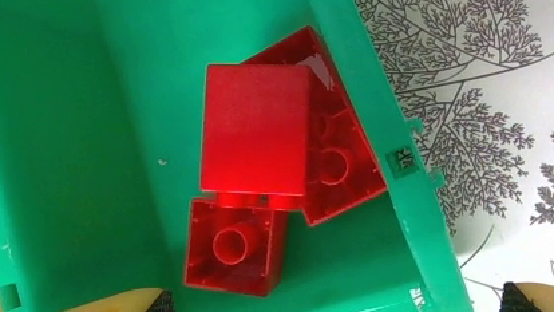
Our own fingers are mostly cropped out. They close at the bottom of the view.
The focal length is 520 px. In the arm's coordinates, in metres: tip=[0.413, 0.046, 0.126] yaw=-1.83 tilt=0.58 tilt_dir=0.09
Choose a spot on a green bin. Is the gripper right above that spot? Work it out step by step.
Green bin: at (47, 58)
Spot straight below the gripper: (396, 231)
Error right in the picture ≈ -0.118 m
Error up in the picture ≈ 0.066 m
Picture right, in the arm's axes = (cos(yaw), sin(yaw)) = (cos(-1.83), sin(-1.83)) = (-0.256, -0.967)
Picture up, in the arm's axes = (-sin(yaw), cos(yaw)) = (0.967, -0.256)
Move = error right · picture right + error up · picture up = -0.118 · (-0.256, -0.967) + 0.066 · (0.967, -0.256) = (0.094, 0.097) m
Target = tip + move = (0.413, 0.046) + (0.094, 0.097) = (0.507, 0.143) m
Distance to move = √(0.094² + 0.097²) = 0.135 m
Lined up (within 0.02 m)? 0.135 ≥ 0.02, so no
